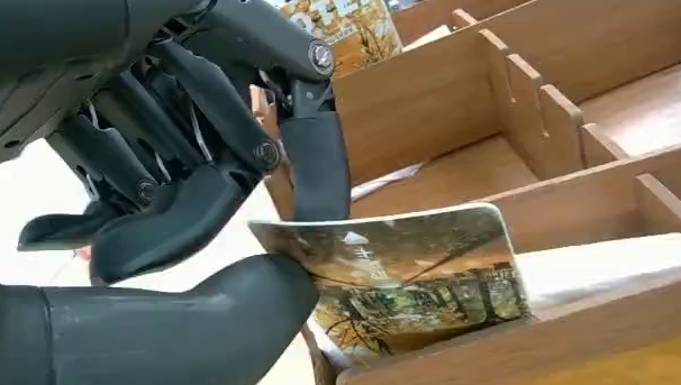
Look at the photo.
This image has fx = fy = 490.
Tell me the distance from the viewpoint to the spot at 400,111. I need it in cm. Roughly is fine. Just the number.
22
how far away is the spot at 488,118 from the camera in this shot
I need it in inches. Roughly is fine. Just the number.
9
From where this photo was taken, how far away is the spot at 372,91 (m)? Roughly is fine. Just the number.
0.22
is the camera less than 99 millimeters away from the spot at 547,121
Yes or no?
no
